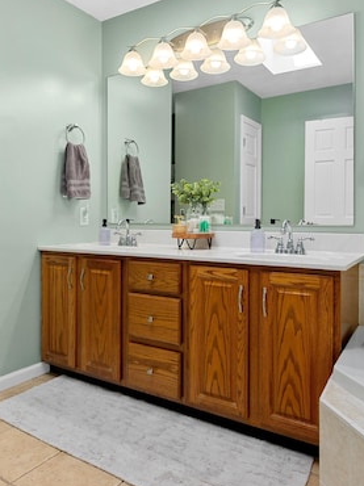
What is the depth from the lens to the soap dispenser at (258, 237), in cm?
232.7
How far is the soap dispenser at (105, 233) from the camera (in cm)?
304.5
